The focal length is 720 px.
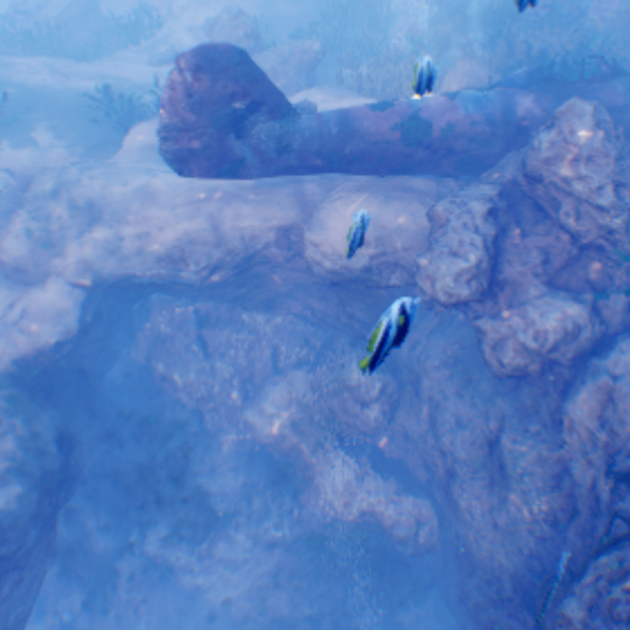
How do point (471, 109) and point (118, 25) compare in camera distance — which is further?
point (118, 25)

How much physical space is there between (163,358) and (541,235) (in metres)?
7.59

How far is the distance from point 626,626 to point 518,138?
7189 millimetres

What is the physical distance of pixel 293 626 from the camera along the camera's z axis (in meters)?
15.2

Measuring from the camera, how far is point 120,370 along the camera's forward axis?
15.2m

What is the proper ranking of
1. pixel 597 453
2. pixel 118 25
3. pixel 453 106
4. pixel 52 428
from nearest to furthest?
pixel 597 453
pixel 453 106
pixel 52 428
pixel 118 25

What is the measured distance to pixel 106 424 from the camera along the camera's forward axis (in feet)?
50.1

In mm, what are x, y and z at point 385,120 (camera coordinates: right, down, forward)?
(1088, -3004, 10551)

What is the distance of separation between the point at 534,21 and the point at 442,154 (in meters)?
9.08

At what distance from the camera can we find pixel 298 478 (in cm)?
1370

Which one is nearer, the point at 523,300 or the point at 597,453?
the point at 597,453

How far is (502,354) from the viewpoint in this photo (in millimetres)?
9376

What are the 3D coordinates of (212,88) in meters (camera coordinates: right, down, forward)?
(-1.43, -3.22, 9.76)

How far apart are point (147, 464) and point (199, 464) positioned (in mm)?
1019

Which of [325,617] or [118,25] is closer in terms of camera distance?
[325,617]

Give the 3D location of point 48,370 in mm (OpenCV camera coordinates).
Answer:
(-4532, 801, 12882)

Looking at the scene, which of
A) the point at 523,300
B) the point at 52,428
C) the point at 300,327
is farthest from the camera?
the point at 300,327

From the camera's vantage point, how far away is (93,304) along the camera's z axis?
12.8m

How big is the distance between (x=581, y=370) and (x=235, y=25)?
13205mm

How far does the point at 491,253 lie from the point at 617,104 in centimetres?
406

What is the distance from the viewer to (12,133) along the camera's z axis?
51.6 ft

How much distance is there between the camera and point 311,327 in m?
13.6

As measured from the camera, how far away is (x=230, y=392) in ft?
45.3
